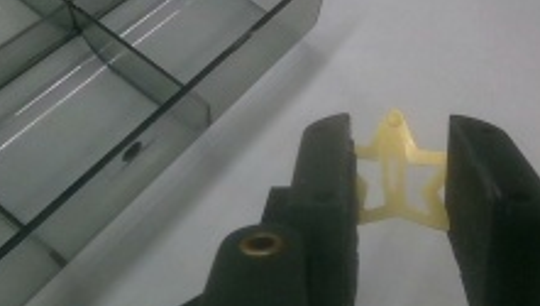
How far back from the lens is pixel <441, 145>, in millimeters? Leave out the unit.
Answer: 200
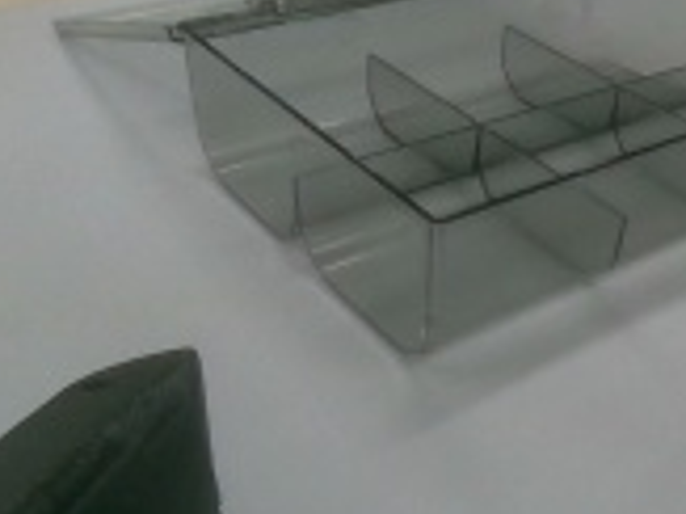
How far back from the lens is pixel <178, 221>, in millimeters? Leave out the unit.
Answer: 274
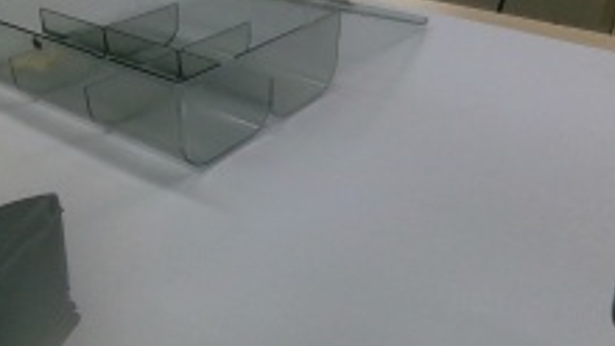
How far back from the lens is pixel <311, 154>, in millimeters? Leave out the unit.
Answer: 275
